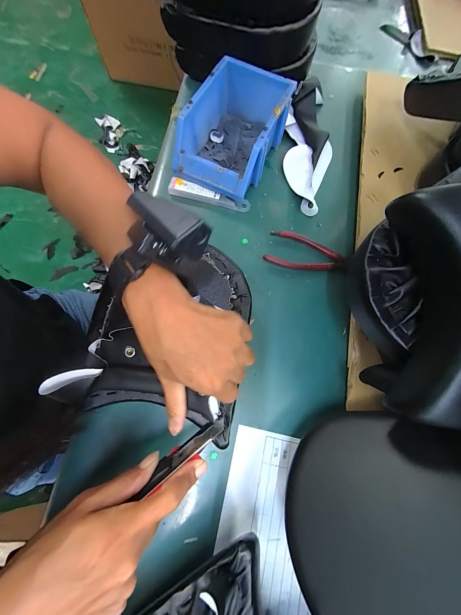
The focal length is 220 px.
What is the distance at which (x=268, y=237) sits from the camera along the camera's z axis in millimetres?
341

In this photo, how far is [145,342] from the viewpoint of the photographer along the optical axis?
175 millimetres

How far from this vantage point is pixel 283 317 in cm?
31.3

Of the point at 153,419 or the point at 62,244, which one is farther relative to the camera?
the point at 62,244

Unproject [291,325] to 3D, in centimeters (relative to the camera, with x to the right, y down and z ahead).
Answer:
(8.4, 2.5, 30.9)

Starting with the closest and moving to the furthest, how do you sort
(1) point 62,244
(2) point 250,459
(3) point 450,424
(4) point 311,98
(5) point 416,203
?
1. (3) point 450,424
2. (5) point 416,203
3. (2) point 250,459
4. (4) point 311,98
5. (1) point 62,244

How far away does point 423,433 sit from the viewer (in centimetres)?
19.5

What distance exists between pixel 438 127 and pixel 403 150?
77 millimetres

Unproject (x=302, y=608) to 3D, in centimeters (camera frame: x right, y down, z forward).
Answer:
(7.4, 31.0, 22.9)

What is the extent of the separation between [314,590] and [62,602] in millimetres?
176

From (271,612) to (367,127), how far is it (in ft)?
2.21

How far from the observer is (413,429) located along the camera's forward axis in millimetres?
200

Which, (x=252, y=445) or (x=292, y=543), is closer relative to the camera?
(x=292, y=543)

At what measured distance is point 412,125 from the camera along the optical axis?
1.284 ft

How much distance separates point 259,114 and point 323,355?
1.338 ft

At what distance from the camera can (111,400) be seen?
0.765 ft

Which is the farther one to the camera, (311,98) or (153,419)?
(311,98)

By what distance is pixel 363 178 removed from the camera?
356 millimetres

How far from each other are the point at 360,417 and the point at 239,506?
0.547 feet

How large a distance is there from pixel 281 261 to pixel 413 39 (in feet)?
1.96

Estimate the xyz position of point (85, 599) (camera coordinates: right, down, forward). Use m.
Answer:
(-0.092, 0.186, 0.142)

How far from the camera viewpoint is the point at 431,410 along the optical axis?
0.15 m

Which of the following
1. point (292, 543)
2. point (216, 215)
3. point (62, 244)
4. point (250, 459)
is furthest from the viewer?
point (62, 244)
